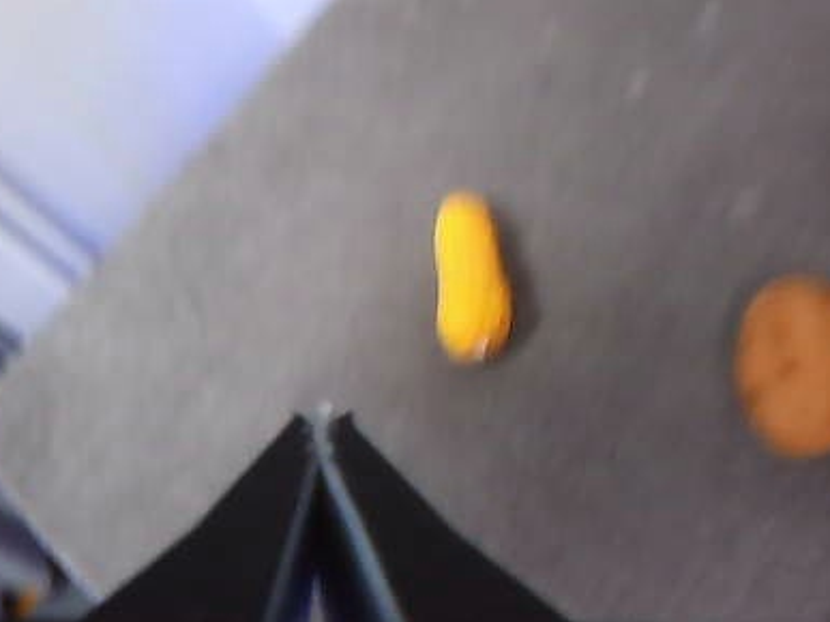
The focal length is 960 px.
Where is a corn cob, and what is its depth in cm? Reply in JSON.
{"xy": [472, 279], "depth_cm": 60.0}
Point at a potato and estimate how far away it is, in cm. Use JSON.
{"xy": [807, 365], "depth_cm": 43.7}
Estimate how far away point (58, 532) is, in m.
0.720
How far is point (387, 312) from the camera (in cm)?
67.5
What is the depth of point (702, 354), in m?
0.527
